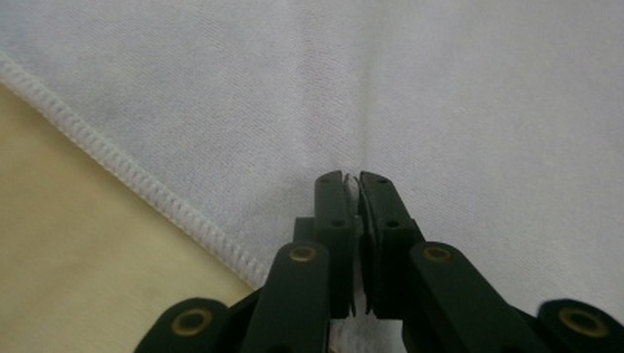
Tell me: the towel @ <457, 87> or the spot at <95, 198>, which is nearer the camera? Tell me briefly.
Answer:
The nearer one is the spot at <95, 198>.
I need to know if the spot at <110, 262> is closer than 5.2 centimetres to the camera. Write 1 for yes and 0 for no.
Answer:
0
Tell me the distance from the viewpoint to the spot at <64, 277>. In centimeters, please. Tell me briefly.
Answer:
Around 11.6 centimetres.
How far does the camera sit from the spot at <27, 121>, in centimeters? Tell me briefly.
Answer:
About 11.0 centimetres from the camera.
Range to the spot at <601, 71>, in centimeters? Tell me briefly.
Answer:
Maybe 19.9 centimetres.
